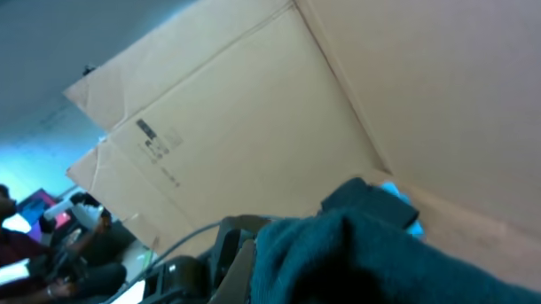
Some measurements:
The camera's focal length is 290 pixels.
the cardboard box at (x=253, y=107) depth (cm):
89.7
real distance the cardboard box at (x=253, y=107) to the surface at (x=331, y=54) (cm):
27.8
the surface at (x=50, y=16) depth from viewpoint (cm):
321.0
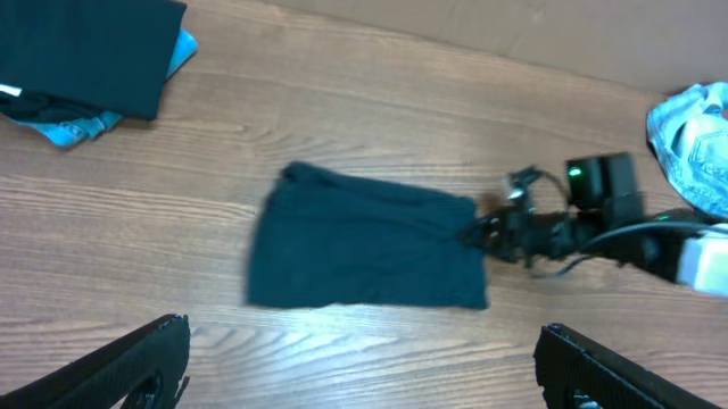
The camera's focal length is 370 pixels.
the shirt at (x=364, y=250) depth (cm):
51.2
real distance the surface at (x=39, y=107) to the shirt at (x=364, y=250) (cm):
42.1
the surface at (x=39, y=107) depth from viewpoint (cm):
41.8
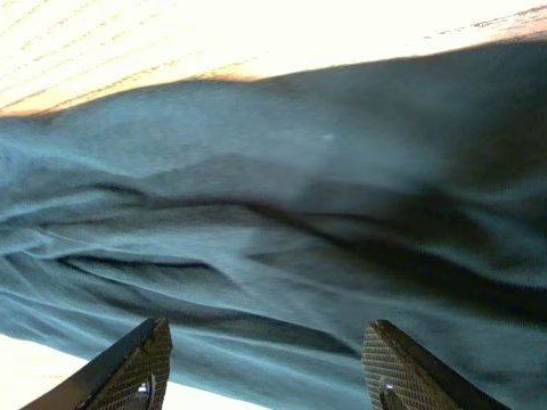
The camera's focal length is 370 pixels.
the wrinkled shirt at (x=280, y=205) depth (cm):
15.2
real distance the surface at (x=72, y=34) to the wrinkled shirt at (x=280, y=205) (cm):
12.2
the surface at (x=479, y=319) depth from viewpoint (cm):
13.1
